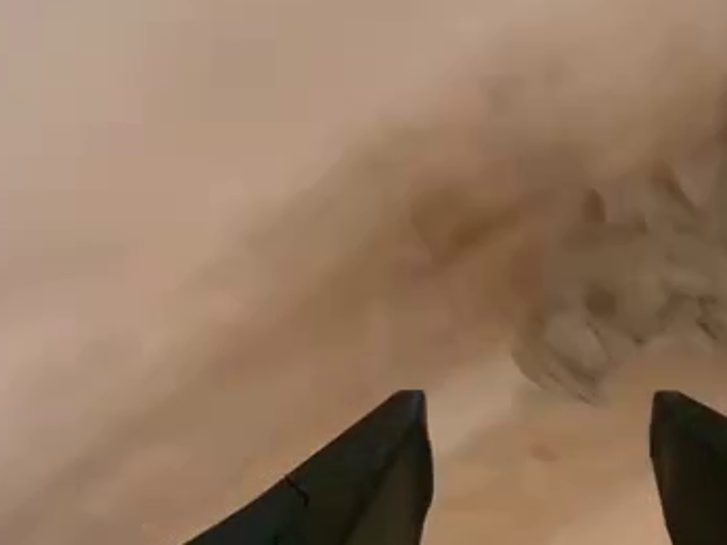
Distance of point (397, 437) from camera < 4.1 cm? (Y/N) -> N.
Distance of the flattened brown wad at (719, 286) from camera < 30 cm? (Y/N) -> Y.
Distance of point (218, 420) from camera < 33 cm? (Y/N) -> Y.
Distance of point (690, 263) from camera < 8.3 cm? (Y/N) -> N.
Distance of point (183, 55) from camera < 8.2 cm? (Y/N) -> N.
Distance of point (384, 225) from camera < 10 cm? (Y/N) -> N.
